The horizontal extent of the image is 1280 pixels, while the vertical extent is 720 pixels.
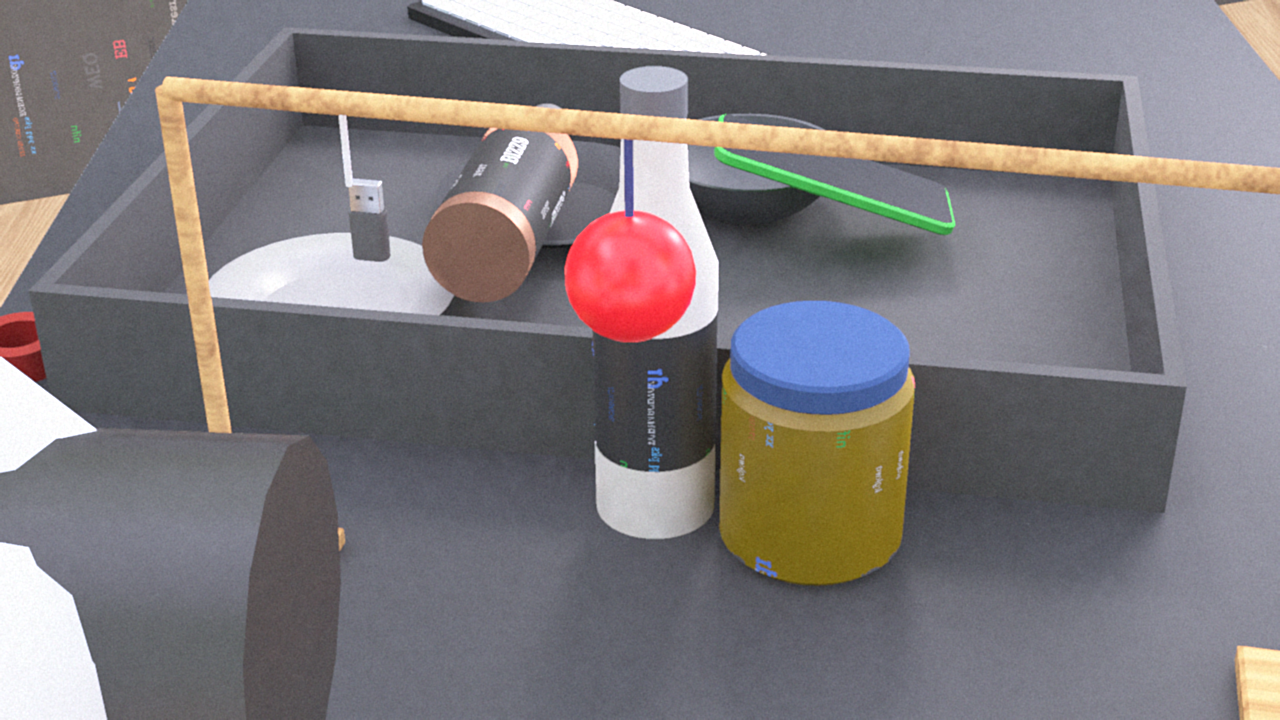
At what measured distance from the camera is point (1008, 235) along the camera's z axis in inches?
45.77

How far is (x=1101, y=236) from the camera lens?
1.160 metres

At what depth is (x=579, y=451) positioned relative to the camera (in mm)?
949

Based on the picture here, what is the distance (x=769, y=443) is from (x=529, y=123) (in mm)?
229

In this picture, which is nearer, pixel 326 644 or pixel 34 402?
pixel 34 402

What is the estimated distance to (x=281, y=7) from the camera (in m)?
1.549

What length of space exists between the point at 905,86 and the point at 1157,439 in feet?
1.366

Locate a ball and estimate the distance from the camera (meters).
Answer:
(630, 276), 0.654 meters

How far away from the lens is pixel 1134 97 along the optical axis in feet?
3.848

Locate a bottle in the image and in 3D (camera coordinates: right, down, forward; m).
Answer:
(668,369), at (0.013, 0.004, 0.840)

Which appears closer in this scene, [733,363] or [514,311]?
[733,363]

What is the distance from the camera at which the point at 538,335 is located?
0.917 metres

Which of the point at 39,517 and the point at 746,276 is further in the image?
the point at 746,276

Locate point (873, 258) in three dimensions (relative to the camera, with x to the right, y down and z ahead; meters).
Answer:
(0.148, -0.064, 1.137)

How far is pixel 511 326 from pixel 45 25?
2.597 m

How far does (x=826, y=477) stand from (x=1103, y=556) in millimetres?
158

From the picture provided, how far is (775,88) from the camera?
124.3cm

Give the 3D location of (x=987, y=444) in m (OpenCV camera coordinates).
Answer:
(0.175, 0.043, 0.903)

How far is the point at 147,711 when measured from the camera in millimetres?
345
